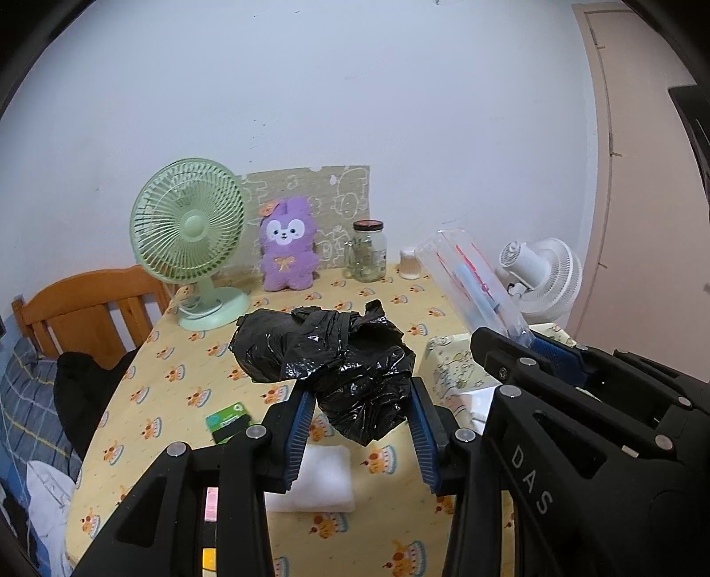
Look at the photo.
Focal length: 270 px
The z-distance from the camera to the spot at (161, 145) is 467 millimetres.
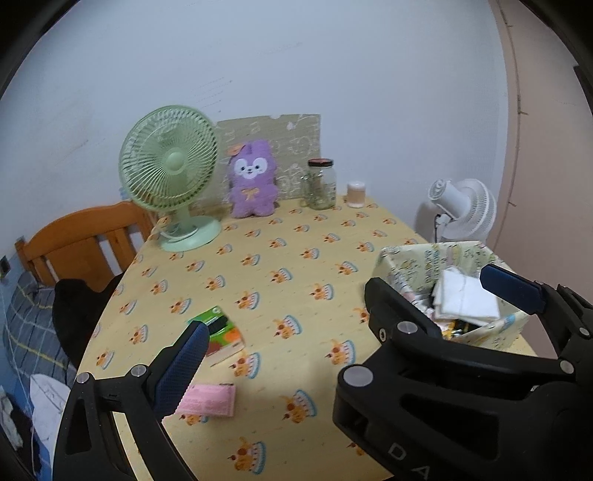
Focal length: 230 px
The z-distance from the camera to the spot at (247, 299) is 349 millimetres.
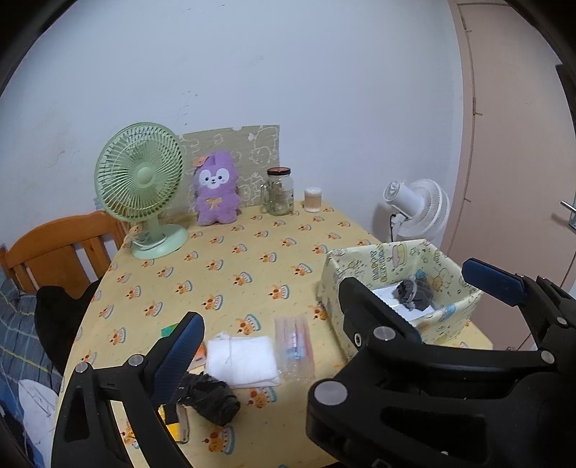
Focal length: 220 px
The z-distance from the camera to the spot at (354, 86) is 632 millimetres.
